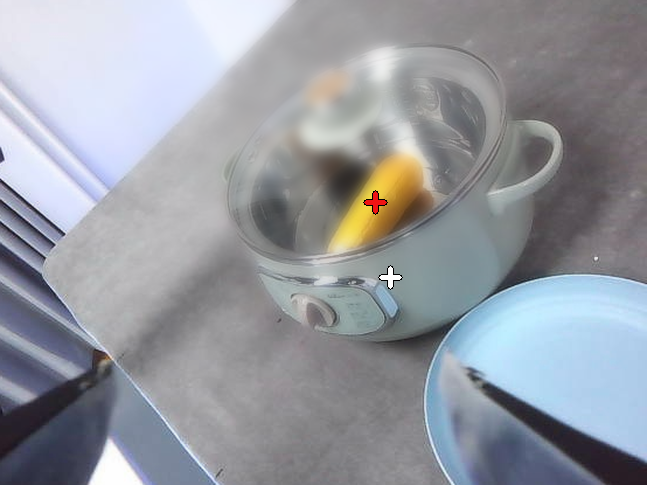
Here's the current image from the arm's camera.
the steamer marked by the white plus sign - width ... 0.24 metres.
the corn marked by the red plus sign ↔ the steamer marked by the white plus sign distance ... 0.10 metres.
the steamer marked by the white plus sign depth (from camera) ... 0.38 metres.
